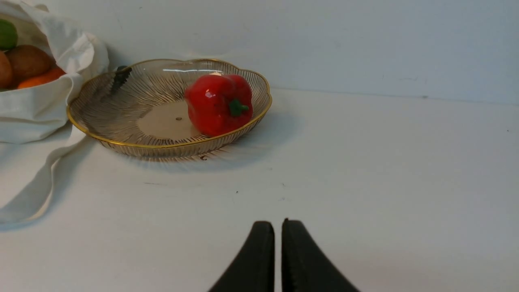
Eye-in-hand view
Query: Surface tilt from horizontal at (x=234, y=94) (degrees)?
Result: 62°
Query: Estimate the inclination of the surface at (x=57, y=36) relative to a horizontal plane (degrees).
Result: 79°
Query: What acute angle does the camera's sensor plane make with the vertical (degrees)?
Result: 34°
